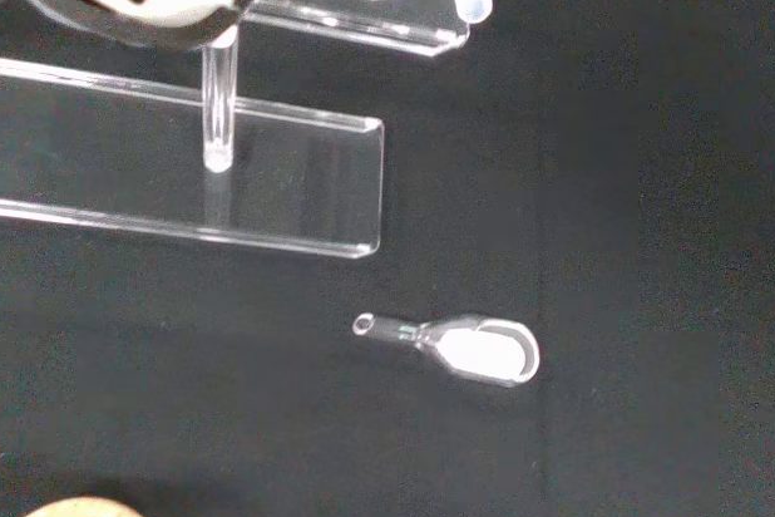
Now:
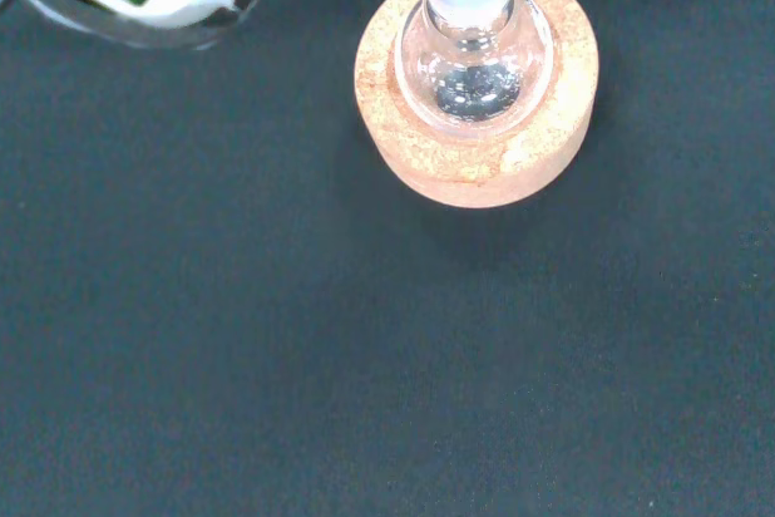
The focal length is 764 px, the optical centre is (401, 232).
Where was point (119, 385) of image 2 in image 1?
out of view
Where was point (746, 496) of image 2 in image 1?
out of view
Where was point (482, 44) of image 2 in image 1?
out of view
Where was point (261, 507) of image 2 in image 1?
out of view
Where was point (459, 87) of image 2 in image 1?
out of view
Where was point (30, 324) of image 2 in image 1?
out of view
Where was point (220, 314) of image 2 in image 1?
out of view
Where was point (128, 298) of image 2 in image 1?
out of view
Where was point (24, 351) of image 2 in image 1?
out of view
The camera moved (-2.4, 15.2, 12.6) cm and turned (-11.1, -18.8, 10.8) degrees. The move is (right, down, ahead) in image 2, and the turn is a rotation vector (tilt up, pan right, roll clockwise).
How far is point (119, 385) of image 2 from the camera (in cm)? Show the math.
Match in image 1: out of view, so can't triangulate
Estimated depth ≈ 26.6 cm
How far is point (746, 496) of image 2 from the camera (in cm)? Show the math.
Match in image 1: out of view, so can't triangulate
Estimated depth ≈ 23.1 cm
